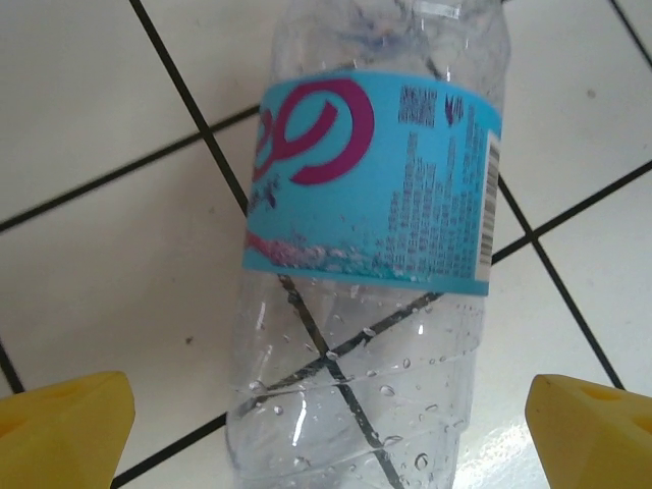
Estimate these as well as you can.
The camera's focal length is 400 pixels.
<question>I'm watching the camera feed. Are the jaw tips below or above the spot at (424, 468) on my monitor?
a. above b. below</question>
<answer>a. above</answer>
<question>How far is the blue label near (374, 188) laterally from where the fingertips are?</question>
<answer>right by 0.009m</answer>
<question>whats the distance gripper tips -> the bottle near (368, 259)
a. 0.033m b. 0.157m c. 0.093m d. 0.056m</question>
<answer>a. 0.033m</answer>
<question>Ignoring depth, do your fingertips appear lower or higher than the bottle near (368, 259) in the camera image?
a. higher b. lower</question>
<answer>b. lower</answer>
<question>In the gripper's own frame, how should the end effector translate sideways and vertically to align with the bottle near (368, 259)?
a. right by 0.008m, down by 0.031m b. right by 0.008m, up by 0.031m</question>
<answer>b. right by 0.008m, up by 0.031m</answer>
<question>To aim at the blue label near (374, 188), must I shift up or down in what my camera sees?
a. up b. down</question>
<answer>a. up</answer>
